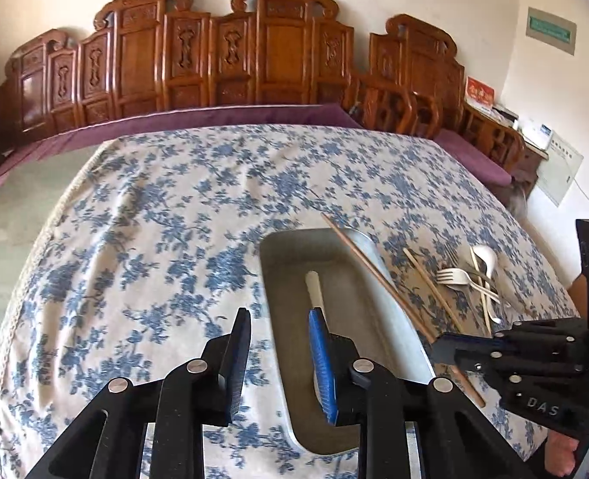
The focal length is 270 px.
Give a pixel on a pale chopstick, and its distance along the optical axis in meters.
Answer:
[432,286], 0.307 meters

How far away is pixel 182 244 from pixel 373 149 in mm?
494

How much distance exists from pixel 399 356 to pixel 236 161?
417 millimetres

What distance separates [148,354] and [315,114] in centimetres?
110.7

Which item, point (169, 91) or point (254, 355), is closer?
point (254, 355)

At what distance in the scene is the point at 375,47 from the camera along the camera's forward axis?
1090 millimetres

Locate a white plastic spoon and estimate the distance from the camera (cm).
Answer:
(313,286), 28.7 cm

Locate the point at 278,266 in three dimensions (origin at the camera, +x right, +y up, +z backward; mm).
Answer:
(-18, -30, -297)

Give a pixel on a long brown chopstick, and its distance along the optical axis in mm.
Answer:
[372, 270], 271 mm

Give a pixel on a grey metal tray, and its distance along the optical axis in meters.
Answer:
[349, 314], 0.269 meters

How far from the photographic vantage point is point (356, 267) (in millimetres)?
308

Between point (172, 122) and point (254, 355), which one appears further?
point (172, 122)

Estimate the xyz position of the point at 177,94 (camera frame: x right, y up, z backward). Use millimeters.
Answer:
(-541, 694, -1029)

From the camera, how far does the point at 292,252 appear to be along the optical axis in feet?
0.958

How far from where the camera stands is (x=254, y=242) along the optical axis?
1.083 ft

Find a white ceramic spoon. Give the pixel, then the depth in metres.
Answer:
(486, 255), 0.339 metres

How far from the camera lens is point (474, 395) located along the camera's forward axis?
197 millimetres

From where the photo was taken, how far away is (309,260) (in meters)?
0.307

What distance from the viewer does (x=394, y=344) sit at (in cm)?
23.2

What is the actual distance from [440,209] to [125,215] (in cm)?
53.9

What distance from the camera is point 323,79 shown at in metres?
1.142
